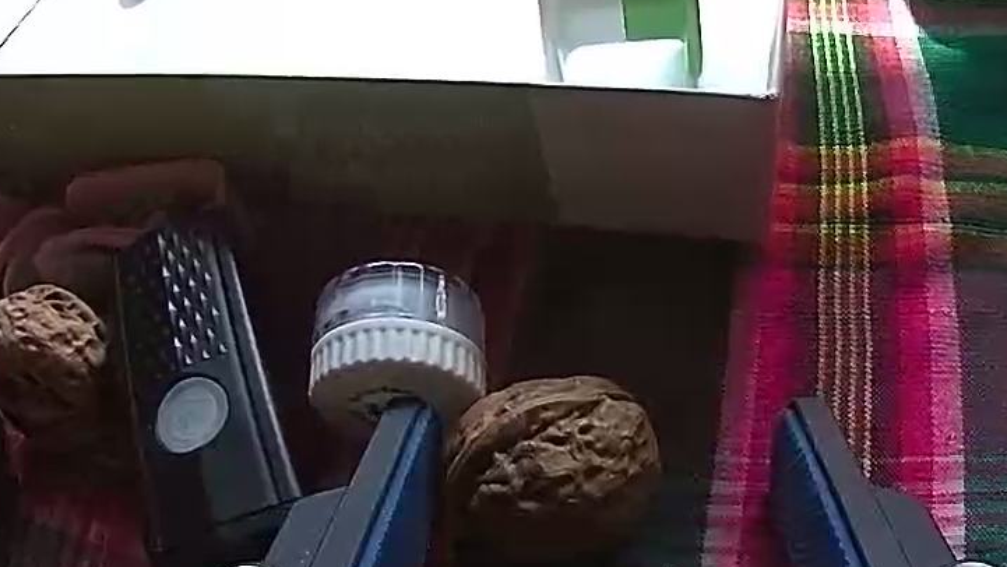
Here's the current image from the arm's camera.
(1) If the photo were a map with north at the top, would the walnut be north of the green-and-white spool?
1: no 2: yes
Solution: 1
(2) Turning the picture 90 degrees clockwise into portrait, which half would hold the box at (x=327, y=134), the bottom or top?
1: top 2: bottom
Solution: 1
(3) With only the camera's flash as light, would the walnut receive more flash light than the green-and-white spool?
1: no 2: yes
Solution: 2
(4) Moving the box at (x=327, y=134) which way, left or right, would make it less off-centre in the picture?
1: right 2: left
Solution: 1
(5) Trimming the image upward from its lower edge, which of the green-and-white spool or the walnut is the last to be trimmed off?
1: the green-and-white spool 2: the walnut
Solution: 1
